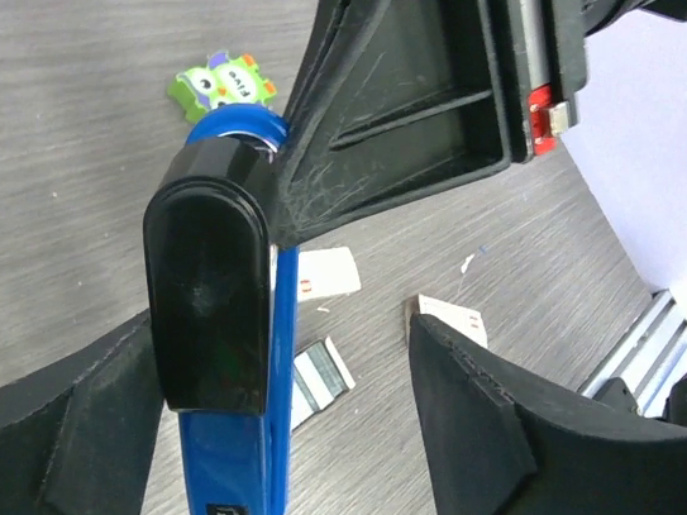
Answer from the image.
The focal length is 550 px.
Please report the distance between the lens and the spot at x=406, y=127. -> 16.4cm
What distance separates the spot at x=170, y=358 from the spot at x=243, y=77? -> 30.0cm
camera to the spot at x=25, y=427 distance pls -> 6.8cm
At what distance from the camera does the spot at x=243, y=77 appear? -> 38.0cm
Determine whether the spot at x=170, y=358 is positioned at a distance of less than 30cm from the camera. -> yes
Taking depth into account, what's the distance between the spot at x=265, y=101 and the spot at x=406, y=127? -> 24.7cm
